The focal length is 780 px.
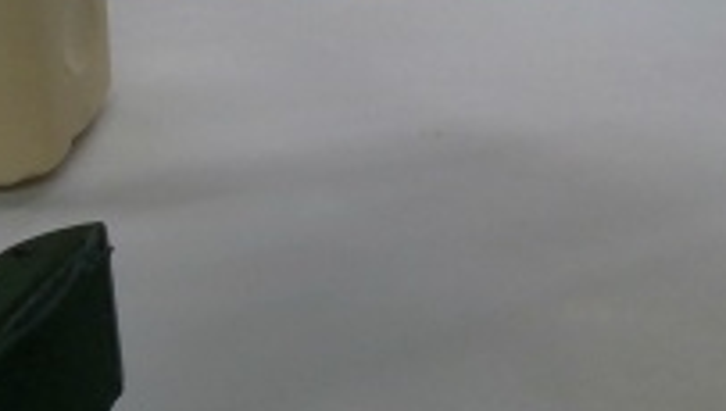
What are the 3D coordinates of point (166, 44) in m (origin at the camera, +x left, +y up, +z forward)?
(0.091, 0.074, 0.358)

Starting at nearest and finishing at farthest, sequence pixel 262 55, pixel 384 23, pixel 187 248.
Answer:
pixel 187 248
pixel 262 55
pixel 384 23

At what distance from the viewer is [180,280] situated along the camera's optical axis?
9.54 inches

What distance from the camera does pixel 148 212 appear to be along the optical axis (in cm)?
26.6

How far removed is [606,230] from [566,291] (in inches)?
1.63

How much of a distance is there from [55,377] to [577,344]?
0.19 meters

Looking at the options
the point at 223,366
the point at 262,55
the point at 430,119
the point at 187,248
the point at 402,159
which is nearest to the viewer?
the point at 223,366

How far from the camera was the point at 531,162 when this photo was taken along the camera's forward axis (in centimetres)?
31.7

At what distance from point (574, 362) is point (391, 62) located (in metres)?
0.18

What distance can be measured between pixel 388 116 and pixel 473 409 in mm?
151

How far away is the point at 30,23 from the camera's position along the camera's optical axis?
23.2 cm

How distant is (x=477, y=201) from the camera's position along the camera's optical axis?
29.2 cm

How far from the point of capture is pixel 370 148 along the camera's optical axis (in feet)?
1.02

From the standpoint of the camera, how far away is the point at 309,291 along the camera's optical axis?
0.24m

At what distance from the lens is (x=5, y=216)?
256 mm

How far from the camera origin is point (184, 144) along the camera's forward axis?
11.76 inches

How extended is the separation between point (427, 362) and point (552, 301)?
52 millimetres

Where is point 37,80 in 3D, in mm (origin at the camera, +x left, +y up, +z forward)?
(102, 39, 244)

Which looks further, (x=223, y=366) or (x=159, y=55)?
(x=159, y=55)

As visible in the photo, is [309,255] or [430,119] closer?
[309,255]

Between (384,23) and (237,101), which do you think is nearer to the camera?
(237,101)

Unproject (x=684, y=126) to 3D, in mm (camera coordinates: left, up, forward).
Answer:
(-147, 36, 355)

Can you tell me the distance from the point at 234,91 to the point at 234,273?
0.11m
